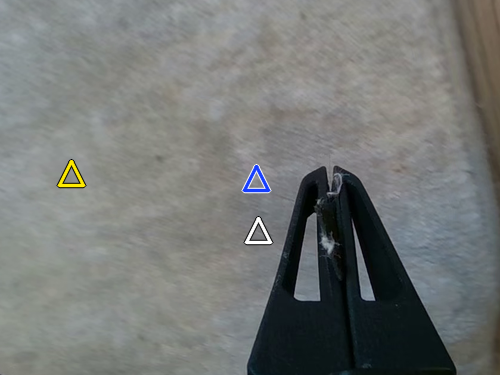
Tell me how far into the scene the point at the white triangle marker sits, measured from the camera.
12.2 inches
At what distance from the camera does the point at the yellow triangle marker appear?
13.4 inches
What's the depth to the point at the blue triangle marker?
11.5 inches
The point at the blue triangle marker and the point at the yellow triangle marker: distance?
6.3 inches
